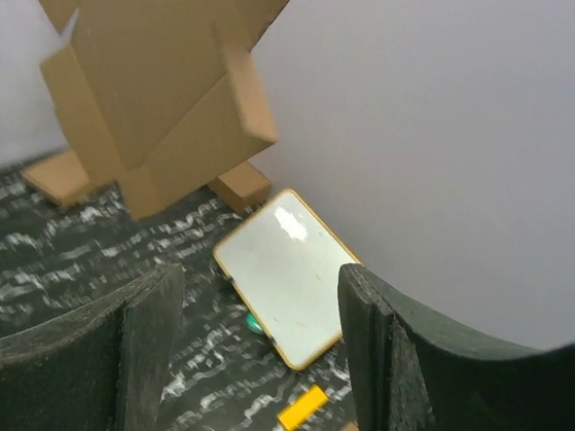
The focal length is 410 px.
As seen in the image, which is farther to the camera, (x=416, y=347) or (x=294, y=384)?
(x=294, y=384)

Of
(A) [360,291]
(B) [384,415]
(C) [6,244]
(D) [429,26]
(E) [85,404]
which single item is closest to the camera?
(E) [85,404]

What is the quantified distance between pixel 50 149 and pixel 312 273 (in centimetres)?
76.1

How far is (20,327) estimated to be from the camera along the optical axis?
27.14 inches

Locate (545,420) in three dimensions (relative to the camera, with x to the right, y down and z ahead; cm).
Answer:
(2.9, 2.3, 4.4)

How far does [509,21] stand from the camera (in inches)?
19.24

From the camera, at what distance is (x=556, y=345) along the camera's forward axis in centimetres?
59.6

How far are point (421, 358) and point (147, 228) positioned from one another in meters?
0.88

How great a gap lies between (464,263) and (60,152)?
0.97 metres

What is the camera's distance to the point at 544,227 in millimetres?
547

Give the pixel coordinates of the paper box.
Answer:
(169, 86)

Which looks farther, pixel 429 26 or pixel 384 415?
pixel 429 26

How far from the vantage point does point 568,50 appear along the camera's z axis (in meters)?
0.45

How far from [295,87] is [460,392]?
0.79 metres

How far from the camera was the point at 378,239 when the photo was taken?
793 mm

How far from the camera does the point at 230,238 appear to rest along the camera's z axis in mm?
830

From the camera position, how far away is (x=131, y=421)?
0.312 ft

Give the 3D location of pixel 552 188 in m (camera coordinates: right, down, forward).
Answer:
(0.341, -0.034, 0.520)
